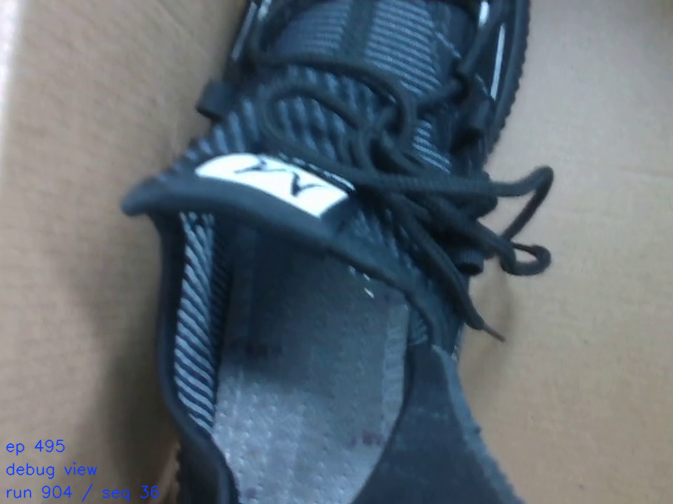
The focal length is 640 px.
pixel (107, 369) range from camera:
19.0 cm
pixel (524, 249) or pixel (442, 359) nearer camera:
pixel (442, 359)
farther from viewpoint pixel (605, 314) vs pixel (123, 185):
pixel (605, 314)
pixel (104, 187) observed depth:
17.0 cm
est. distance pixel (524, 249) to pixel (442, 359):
13.9 cm
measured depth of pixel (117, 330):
19.1 cm
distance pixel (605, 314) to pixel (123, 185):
17.0 cm
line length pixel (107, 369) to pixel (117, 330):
1.2 cm
